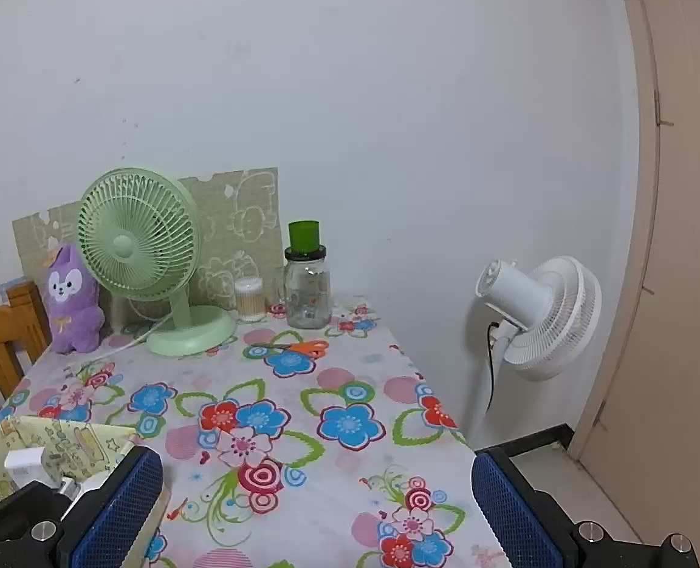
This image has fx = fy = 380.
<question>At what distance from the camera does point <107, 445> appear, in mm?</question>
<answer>272</answer>
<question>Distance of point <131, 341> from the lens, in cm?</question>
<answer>62.6</answer>
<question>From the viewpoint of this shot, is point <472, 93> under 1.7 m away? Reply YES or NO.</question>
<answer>YES</answer>
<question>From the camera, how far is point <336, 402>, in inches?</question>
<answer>18.4</answer>
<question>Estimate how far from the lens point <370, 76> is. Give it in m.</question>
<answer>0.672</answer>
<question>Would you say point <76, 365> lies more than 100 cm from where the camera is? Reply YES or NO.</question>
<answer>NO</answer>
